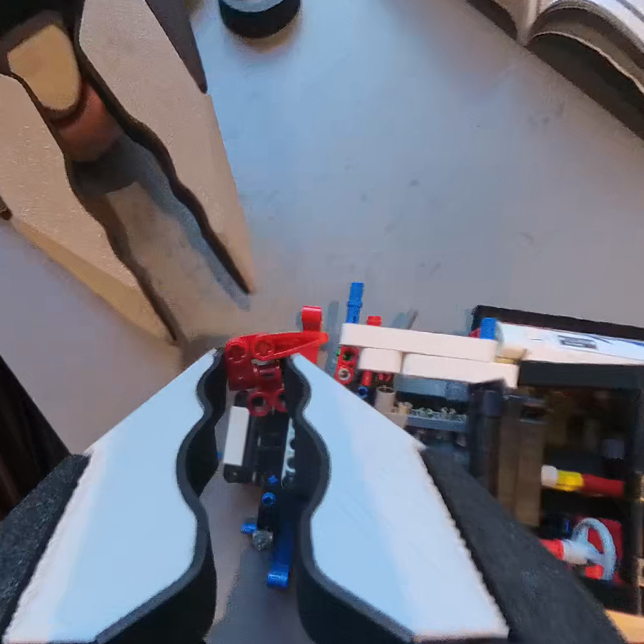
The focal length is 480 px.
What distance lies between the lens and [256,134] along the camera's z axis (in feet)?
0.857

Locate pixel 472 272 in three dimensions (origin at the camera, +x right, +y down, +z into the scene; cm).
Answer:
(6.7, -1.9, 24.1)

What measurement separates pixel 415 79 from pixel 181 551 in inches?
10.18

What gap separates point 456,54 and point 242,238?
16.5cm

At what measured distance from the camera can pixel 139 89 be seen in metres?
0.160

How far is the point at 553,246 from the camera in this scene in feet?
0.801

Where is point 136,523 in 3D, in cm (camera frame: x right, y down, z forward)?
(-3.0, 3.3, 7.1)

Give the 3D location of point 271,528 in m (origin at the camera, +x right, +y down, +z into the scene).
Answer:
(-0.022, 0.087, 0.188)

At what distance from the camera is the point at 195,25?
0.279 m

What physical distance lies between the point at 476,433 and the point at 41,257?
0.225 m

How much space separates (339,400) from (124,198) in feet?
0.633

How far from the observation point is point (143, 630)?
0.184 feet

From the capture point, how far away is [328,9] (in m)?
0.280

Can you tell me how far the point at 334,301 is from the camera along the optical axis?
23.6cm

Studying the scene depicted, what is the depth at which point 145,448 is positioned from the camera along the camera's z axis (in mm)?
89

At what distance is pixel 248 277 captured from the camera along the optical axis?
17.8 cm
